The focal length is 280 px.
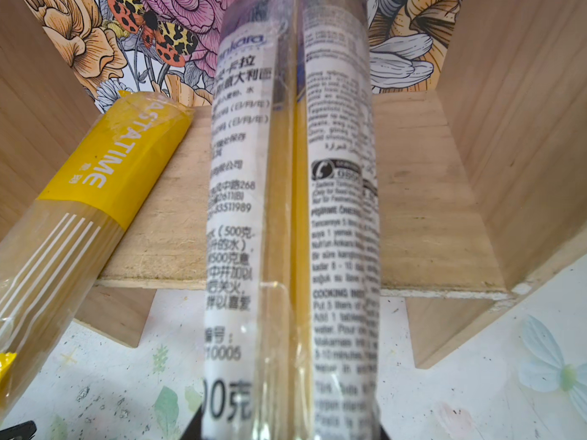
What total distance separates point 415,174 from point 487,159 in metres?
0.049

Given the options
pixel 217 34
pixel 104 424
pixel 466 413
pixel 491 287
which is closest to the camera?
pixel 491 287

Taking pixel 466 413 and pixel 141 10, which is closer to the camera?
pixel 466 413

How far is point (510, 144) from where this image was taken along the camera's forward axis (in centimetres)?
17.1

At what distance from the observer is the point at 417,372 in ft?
1.109

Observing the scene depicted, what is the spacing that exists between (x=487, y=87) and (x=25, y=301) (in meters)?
0.317

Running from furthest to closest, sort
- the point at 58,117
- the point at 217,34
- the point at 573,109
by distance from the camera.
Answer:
1. the point at 217,34
2. the point at 58,117
3. the point at 573,109

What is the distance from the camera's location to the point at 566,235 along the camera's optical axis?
130mm

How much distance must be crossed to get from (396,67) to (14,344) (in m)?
0.503

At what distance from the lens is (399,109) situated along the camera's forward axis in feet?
0.915

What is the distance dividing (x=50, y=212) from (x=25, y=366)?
9.7 centimetres

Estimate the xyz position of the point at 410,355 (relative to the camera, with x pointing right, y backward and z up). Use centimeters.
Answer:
(14.5, -35.0, -15.8)

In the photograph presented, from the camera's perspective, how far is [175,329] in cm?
39.6

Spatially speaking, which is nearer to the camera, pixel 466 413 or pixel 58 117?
pixel 58 117

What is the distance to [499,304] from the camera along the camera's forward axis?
0.607ft

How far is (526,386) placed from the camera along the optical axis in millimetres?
322

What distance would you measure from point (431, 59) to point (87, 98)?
0.444 metres

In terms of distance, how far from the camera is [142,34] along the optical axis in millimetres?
498

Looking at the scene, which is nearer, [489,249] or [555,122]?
[555,122]

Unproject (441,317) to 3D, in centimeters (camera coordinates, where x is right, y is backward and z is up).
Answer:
(13.8, -26.6, -8.6)

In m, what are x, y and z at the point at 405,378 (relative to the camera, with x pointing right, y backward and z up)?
(0.133, -0.336, -0.178)

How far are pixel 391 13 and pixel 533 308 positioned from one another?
402 millimetres

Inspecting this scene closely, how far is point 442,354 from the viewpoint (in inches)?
11.07
